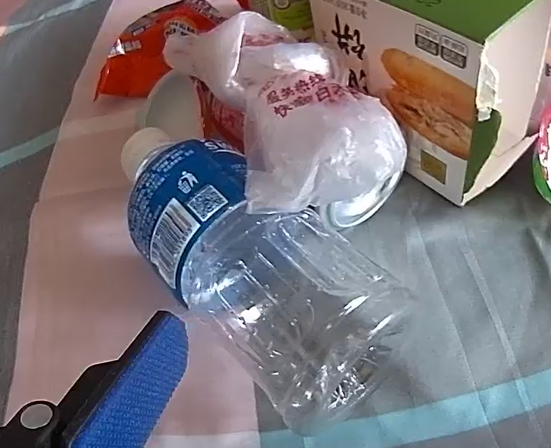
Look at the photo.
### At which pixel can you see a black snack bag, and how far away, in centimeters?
No black snack bag visible.

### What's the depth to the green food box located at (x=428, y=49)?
16.3 cm.

